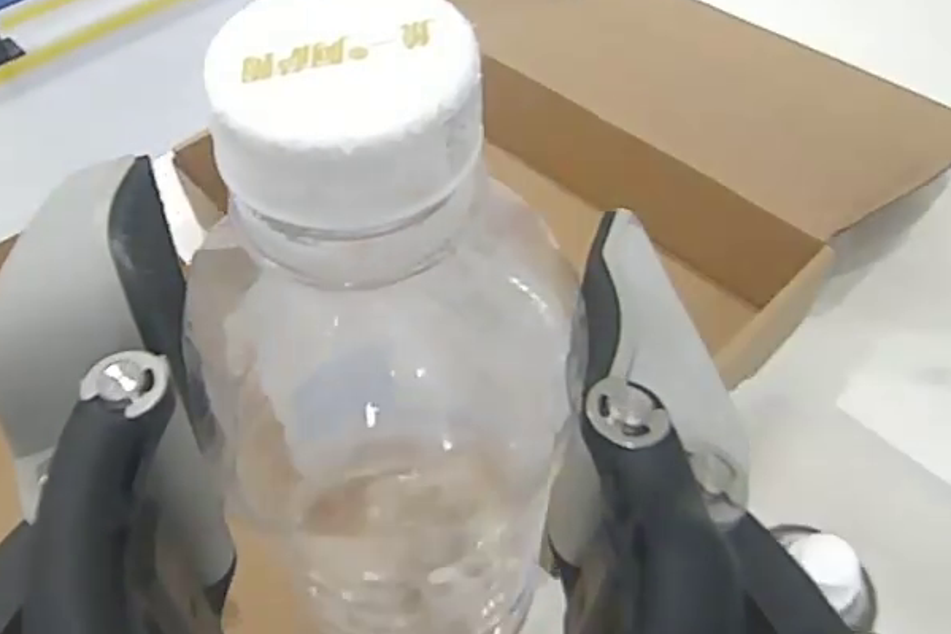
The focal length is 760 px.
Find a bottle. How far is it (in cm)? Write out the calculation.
Pixel: (367, 380)
Opposite edges: (185, 332), (569, 354)
Apparent size = sqrt((569 - 185)^2 + (354 - 332)^2) = 385 px
Actual size: about 5.5 cm
Distance from the camera = focal length * actual size / apparent size = 760 * 5.5 / 385 = 10.9 cm
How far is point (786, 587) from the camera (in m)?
0.079
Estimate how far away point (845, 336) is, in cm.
42.3
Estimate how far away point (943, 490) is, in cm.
35.7
